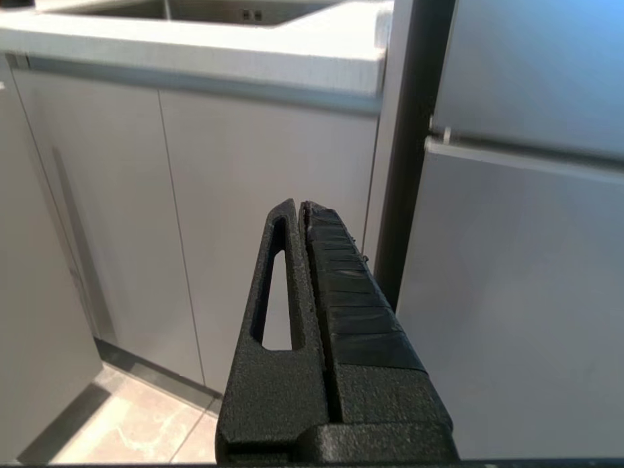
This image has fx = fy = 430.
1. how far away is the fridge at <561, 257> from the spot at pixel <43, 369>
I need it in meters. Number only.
0.837
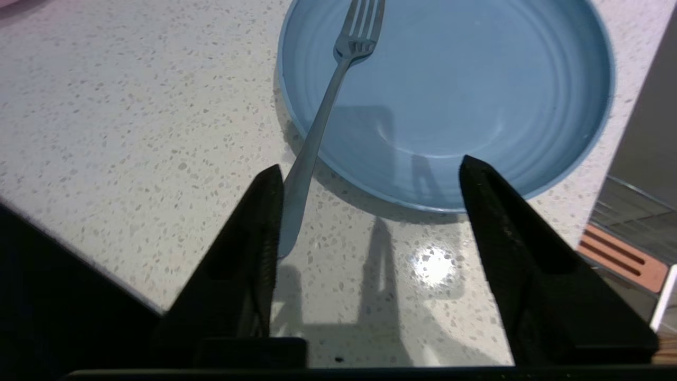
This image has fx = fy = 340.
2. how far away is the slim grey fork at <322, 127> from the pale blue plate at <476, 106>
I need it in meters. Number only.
0.094
